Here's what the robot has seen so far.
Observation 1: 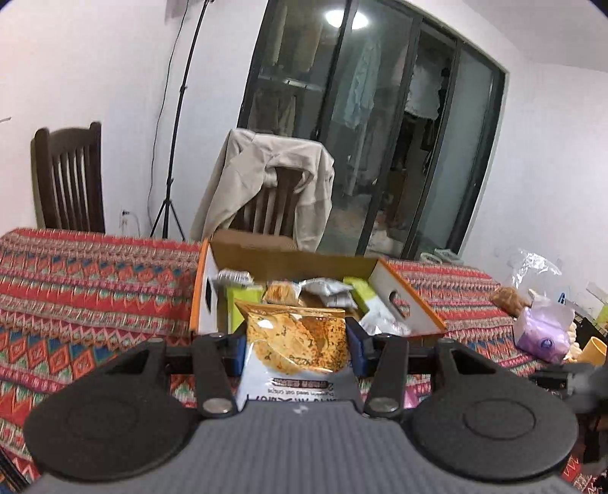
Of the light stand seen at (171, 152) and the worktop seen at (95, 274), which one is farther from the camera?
That would be the light stand.
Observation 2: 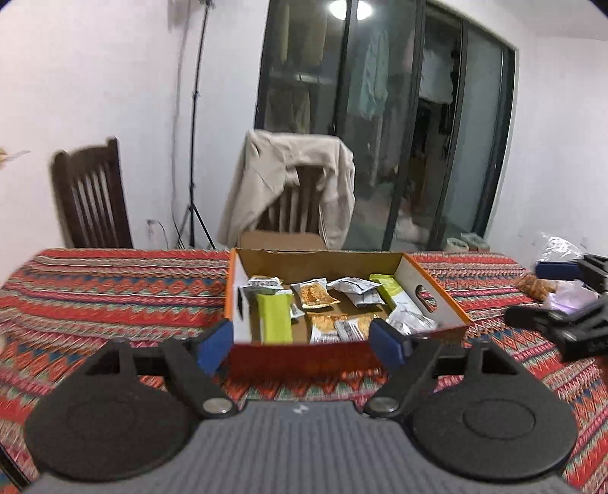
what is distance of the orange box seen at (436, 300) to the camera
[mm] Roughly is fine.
About 417 mm.
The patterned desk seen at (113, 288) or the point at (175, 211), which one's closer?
The patterned desk seen at (113, 288) is nearer.
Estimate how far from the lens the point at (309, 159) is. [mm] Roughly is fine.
I'd estimate 1171 mm.
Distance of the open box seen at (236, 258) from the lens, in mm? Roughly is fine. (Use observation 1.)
I'd say 463 mm.
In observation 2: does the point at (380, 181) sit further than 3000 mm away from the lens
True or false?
False
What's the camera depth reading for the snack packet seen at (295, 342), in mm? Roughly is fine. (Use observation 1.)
128 mm, roughly.
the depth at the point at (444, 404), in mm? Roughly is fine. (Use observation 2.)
That's 54 mm.
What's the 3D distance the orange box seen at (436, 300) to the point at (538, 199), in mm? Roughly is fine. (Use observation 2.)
Looks like 2511 mm.
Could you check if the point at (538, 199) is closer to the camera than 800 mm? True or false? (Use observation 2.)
False
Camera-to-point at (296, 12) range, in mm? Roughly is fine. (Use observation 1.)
It's roughly 1478 mm from the lens.
